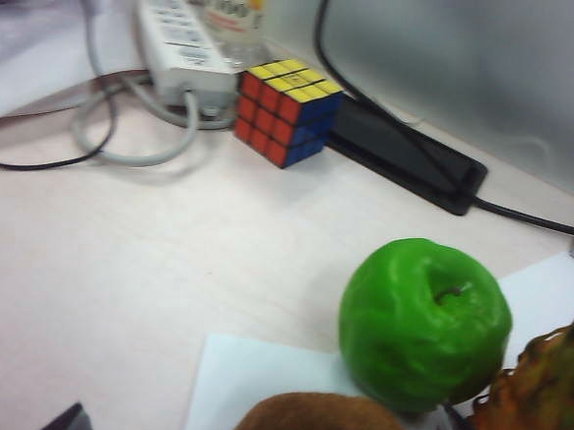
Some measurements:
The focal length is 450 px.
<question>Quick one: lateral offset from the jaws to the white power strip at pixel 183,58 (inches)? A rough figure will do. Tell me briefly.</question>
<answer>Approximately 4 inches left.</answer>
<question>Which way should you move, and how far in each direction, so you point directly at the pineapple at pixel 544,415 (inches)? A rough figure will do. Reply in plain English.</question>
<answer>3 inches right and 2 inches down to line up with the pineapple at pixel 544,415.</answer>
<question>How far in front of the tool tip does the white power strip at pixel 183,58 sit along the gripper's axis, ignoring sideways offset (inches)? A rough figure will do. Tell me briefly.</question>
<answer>I'd say 12 inches.</answer>
